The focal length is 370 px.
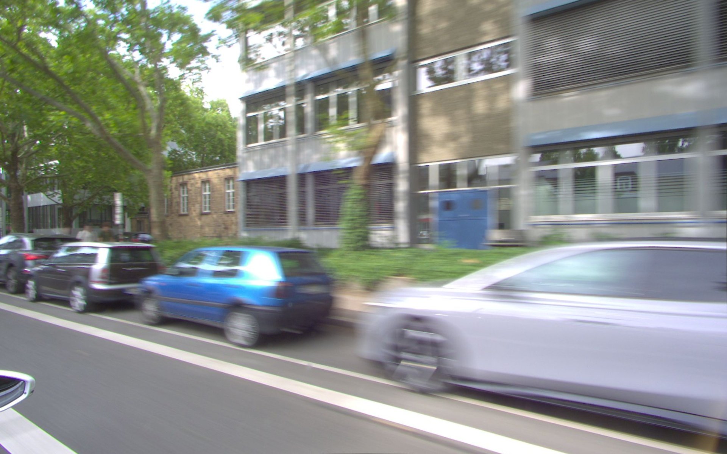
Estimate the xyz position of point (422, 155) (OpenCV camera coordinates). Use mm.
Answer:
(2182, -2839, 13961)

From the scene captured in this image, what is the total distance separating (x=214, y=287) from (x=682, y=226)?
11255mm

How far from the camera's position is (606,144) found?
10.6 meters

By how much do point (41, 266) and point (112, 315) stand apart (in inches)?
129

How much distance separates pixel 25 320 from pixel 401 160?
438 inches

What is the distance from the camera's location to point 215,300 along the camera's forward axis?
219 inches

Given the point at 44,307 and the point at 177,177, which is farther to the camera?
the point at 177,177

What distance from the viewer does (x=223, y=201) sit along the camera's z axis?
35.5m

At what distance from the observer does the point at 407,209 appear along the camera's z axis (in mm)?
13833

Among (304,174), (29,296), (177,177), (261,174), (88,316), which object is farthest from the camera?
(177,177)

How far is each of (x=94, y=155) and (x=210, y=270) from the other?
22321 mm

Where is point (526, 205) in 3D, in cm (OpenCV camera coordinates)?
(506, -85, 1156)

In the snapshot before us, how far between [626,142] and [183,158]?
174ft

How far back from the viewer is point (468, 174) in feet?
53.4

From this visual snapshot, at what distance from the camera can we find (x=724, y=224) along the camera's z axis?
9.17 meters

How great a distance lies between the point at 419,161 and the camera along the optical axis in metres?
14.0

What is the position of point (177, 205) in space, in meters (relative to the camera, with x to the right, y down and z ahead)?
(-19.82, -2.92, 39.43)

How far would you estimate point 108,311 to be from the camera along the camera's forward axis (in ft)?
25.7

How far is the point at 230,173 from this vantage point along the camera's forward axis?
115 ft

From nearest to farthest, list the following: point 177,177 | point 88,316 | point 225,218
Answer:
1. point 88,316
2. point 225,218
3. point 177,177

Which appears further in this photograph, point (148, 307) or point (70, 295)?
point (70, 295)

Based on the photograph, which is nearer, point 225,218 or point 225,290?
point 225,290

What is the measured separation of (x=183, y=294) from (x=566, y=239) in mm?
10059
